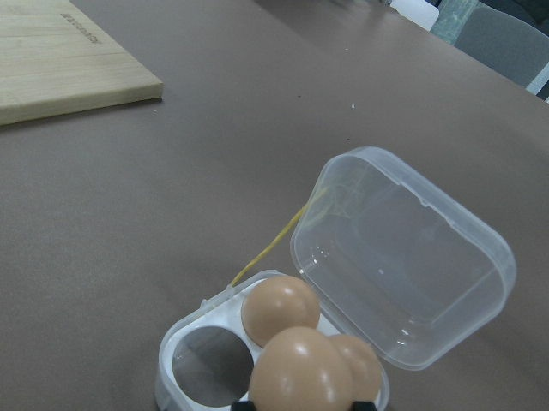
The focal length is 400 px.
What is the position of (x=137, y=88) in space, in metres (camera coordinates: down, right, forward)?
(-0.116, -0.134, 0.389)

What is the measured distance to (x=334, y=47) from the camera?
735 mm

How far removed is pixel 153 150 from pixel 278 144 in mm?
136

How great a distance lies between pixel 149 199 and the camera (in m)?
0.309

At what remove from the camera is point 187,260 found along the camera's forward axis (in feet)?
0.917

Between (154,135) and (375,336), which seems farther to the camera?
(154,135)

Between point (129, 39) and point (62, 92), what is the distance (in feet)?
0.591

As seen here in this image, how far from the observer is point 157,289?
25.5 centimetres

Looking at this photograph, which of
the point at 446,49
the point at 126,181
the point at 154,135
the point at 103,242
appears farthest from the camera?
the point at 446,49

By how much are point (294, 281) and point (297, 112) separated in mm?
320

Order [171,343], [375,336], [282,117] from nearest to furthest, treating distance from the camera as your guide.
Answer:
[171,343]
[375,336]
[282,117]

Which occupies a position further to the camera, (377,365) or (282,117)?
(282,117)

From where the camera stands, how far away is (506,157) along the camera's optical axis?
0.624m

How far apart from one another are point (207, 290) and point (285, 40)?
1.745 ft

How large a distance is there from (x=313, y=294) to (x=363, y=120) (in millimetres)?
382

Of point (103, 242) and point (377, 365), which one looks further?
point (103, 242)

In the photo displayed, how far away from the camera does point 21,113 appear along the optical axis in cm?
31.7

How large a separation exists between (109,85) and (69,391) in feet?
0.910

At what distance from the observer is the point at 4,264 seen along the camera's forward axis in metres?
0.233

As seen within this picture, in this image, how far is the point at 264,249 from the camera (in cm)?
31.1

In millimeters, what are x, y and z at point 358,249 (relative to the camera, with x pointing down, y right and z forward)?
(24, 48, 229)

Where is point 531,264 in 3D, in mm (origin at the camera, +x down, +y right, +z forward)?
(60, 274, 425)

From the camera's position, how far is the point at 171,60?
48.6 centimetres
